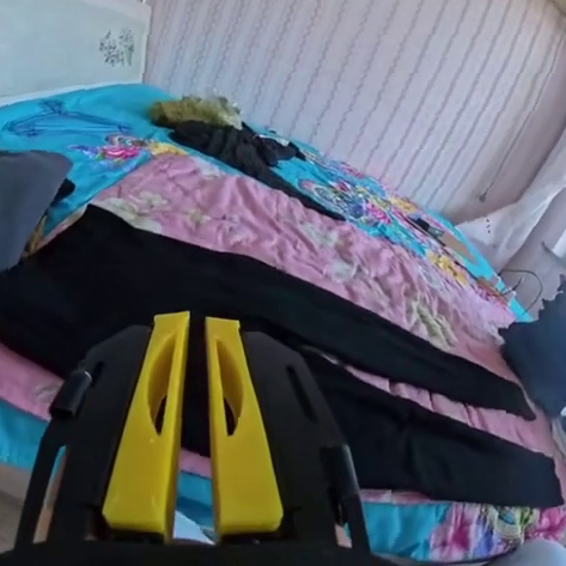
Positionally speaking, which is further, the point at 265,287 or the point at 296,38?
the point at 296,38

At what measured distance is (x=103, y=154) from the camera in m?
0.848

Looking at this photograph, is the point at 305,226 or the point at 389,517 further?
the point at 305,226

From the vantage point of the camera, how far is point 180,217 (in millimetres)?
713

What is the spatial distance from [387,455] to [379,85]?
2.429 meters

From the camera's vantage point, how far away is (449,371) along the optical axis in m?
0.727

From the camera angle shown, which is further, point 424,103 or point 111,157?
point 424,103

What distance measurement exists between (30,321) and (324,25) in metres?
2.477

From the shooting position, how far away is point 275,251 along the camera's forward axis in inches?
30.34

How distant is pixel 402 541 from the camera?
405mm

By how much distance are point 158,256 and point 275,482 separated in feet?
1.668

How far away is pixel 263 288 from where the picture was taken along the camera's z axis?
0.580 metres

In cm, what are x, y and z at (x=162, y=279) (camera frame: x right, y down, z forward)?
(-18.2, -0.7, 48.7)

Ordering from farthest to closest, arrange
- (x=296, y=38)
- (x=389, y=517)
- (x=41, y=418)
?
(x=296, y=38) > (x=389, y=517) > (x=41, y=418)

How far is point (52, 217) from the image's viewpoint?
0.518 m

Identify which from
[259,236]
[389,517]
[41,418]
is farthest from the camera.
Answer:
[259,236]

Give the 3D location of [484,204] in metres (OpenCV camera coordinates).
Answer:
(1.718, -0.675, 2.607)

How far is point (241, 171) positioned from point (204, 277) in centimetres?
76.7

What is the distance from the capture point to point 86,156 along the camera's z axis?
2.604 feet

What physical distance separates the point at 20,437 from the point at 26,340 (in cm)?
11.8

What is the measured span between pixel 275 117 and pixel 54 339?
7.637 feet

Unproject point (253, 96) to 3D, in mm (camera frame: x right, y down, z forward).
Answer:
(-156, -1309, 2178)

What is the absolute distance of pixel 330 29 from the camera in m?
1.940
